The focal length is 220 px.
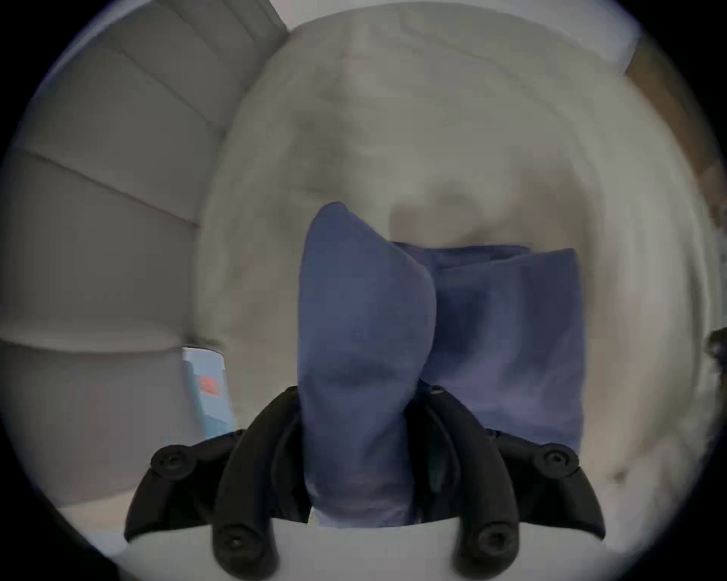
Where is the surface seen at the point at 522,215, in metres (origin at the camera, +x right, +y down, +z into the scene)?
(0.117, -0.057, 0.125)

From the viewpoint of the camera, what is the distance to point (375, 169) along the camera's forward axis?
158 mm

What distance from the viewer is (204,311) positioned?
0.208 metres

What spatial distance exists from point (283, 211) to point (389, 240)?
10.4cm

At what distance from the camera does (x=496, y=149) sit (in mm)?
132

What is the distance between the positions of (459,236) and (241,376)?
0.231 meters

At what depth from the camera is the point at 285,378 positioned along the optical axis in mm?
168

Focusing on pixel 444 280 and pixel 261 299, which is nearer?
pixel 444 280

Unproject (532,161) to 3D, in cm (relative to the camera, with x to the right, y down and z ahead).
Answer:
(14.2, -11.0, 12.3)

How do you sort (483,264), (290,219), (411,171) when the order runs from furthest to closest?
(290,219), (411,171), (483,264)

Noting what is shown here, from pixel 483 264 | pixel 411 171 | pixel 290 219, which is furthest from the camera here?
pixel 290 219

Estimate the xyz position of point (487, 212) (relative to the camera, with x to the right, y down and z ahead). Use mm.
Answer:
(90, -58, 132)

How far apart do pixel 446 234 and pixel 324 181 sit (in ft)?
0.368

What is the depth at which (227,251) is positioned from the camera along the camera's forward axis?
20.0 centimetres

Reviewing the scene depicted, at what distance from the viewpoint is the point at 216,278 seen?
0.202 m

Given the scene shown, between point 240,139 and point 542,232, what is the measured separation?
0.365 metres

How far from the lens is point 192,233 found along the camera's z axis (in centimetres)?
20.5

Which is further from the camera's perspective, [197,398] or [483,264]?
[197,398]

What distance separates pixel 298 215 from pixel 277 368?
0.444ft

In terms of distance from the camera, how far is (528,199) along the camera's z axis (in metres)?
0.123

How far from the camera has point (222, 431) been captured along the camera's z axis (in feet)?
0.621

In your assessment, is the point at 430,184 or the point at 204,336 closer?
the point at 430,184

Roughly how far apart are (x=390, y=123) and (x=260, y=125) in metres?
0.185
